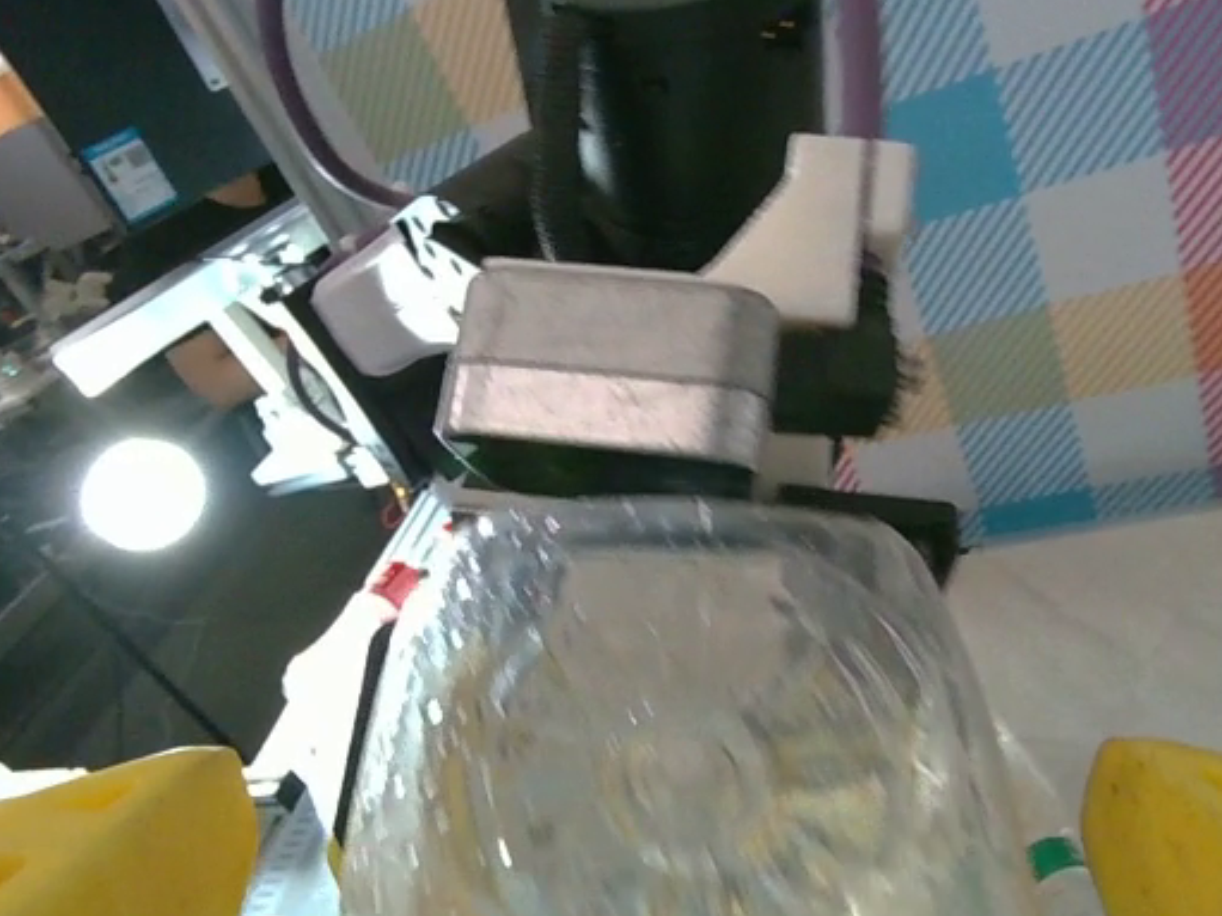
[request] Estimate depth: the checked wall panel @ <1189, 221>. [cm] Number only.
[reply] 61.4
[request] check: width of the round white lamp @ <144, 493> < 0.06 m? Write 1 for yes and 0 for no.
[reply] 0
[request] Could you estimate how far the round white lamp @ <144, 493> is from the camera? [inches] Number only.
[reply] 45.8
